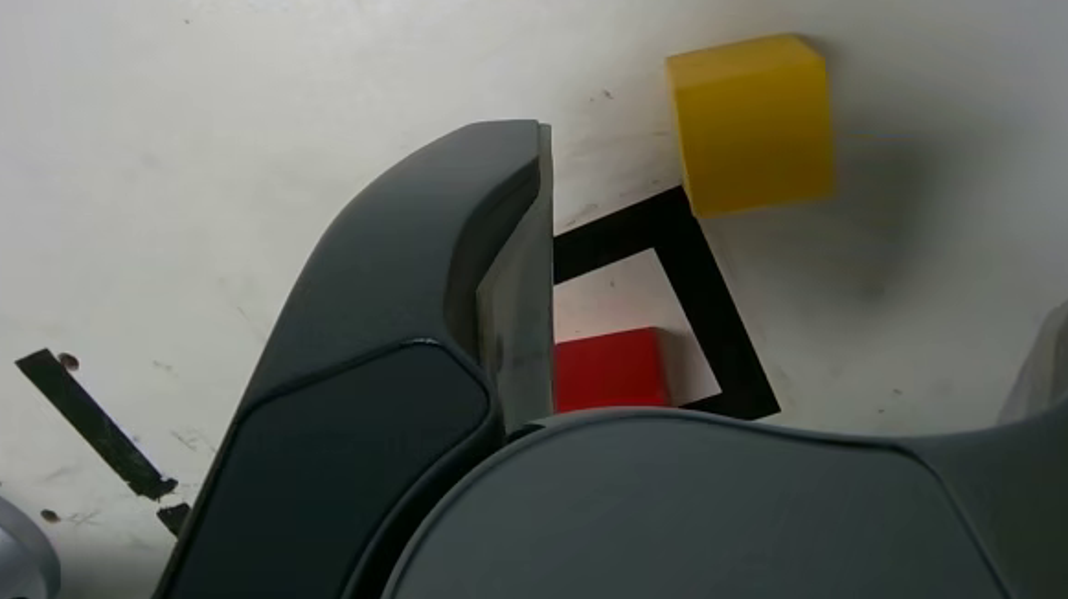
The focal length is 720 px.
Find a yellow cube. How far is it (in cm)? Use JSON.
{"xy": [749, 100], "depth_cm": 19.5}
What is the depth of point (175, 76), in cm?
25.2
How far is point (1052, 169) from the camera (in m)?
0.236
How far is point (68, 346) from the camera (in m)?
0.310
